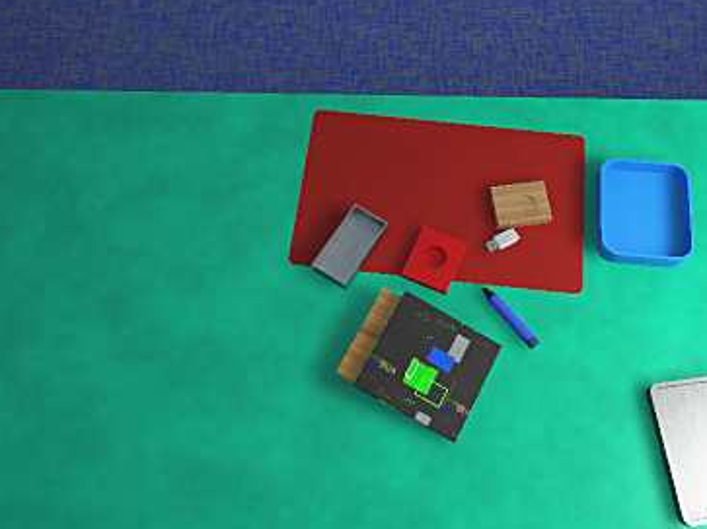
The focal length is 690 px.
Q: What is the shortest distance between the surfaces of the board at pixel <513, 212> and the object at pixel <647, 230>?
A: About 5 cm
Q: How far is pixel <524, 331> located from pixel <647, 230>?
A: About 20 cm
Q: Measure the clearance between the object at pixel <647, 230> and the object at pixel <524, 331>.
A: About 13 cm
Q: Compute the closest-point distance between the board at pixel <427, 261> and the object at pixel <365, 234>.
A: About 4 cm
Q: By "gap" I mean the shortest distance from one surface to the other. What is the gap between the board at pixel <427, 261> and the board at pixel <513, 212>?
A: About 4 cm
